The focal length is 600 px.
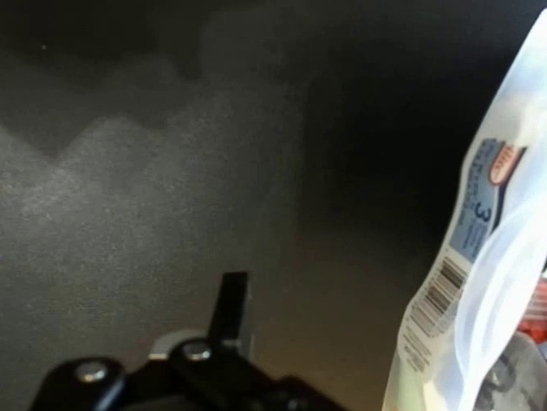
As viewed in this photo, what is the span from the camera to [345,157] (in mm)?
308

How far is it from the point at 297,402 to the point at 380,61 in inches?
9.28

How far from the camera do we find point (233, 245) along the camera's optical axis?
30.1cm

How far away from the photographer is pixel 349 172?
311 millimetres

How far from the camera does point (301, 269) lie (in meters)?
0.319

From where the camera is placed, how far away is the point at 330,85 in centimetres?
29.3

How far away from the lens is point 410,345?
20.5 cm

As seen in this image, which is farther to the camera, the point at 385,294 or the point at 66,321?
the point at 385,294

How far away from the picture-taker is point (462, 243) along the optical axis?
191mm

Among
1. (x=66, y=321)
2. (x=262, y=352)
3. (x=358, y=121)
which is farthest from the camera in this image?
(x=262, y=352)

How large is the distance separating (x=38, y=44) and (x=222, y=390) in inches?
7.57

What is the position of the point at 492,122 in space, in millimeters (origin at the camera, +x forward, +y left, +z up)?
(189, -70, 26)

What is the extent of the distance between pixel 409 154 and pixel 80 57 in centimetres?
16.9

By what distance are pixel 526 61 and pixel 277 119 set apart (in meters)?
0.131

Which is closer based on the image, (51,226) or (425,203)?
(51,226)

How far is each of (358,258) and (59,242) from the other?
155 mm

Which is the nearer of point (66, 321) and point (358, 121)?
point (66, 321)

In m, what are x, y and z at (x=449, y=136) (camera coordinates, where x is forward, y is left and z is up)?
(0.326, -0.097, 0.038)

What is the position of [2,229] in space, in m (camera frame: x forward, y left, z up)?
(0.262, 0.115, -0.011)

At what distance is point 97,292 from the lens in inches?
11.20

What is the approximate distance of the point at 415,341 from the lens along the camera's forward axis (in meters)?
0.201

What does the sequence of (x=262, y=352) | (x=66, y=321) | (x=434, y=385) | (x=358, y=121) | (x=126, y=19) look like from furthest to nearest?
(x=262, y=352)
(x=358, y=121)
(x=66, y=321)
(x=126, y=19)
(x=434, y=385)

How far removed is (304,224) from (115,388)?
21.4cm
